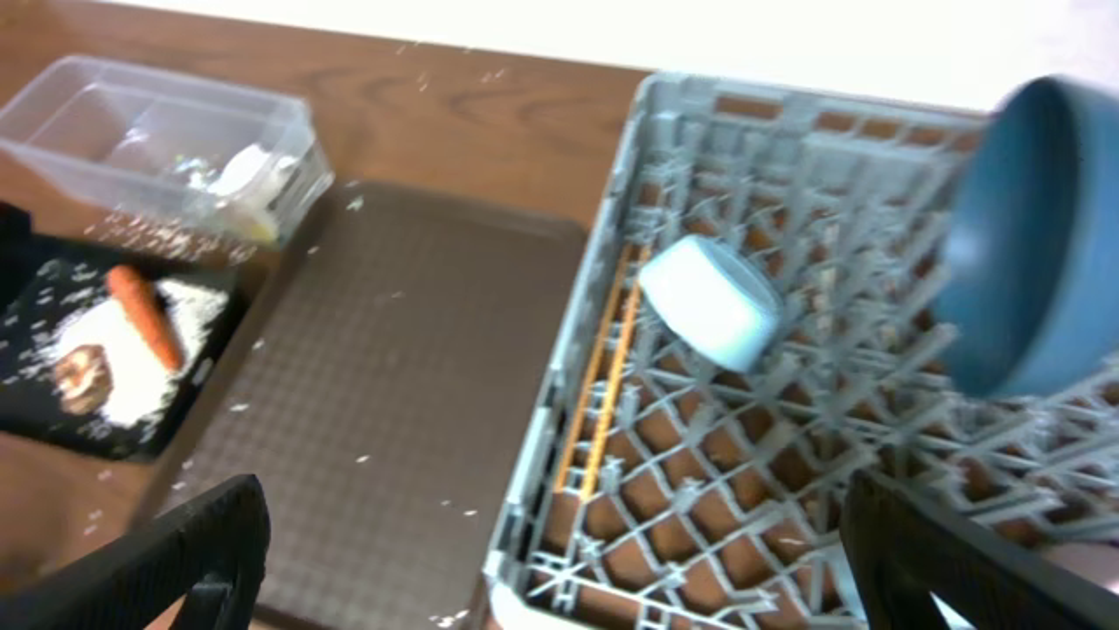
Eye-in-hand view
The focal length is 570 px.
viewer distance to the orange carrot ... 54.0 centimetres
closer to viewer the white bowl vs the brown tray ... the white bowl
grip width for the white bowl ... 10.3 centimetres
